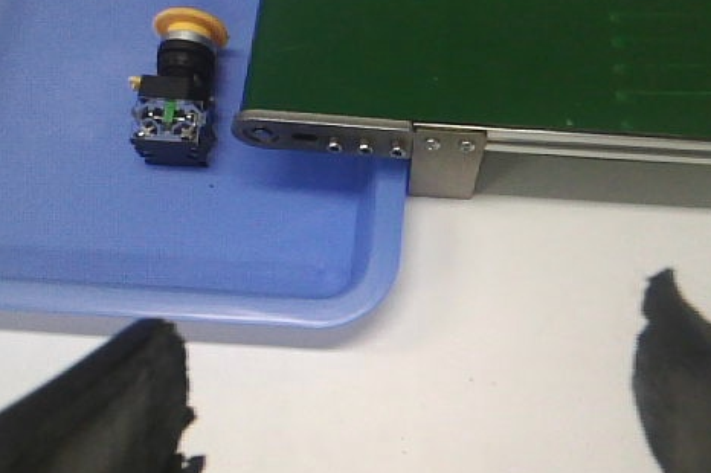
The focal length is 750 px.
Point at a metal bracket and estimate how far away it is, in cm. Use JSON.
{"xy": [446, 154], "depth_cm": 34.7}
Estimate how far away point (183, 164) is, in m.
0.386
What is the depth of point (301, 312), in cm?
33.1
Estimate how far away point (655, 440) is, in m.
0.120
